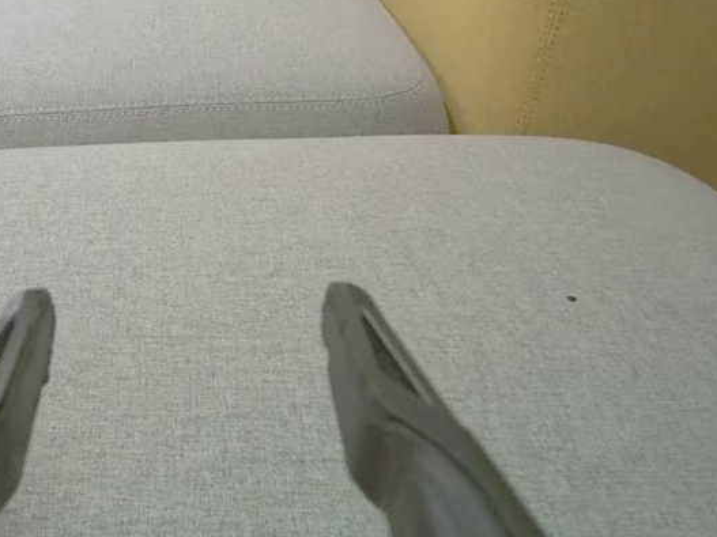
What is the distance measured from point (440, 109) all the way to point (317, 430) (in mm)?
468

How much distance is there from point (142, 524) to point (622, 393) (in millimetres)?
200

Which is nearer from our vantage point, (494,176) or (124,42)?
(494,176)

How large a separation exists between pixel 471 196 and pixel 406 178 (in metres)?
0.039

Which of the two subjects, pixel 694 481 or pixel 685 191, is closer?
pixel 694 481

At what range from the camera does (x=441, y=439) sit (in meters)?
0.082

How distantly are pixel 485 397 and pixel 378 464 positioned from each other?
0.691ft

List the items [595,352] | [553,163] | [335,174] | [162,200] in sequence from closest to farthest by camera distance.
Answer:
1. [595,352]
2. [162,200]
3. [335,174]
4. [553,163]

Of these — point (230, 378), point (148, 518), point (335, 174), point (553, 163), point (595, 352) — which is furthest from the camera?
point (553, 163)

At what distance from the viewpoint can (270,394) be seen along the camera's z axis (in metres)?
0.269

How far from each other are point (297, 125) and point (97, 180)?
252 millimetres

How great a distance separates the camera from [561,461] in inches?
10.76

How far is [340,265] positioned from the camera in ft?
1.115

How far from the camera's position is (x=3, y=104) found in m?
0.537

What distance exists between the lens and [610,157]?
508 millimetres

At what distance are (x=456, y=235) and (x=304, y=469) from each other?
17.6 centimetres

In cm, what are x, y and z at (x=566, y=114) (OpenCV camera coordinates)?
(17.1, -13.2, 63.0)

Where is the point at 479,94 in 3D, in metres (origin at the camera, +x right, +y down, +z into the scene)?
(0.108, -0.163, 0.669)

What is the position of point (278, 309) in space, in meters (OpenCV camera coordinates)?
(-0.036, 0.019, 0.307)

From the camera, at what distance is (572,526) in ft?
0.828

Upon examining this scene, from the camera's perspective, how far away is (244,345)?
0.937ft

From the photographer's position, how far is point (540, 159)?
480mm

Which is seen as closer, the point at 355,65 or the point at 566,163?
the point at 566,163
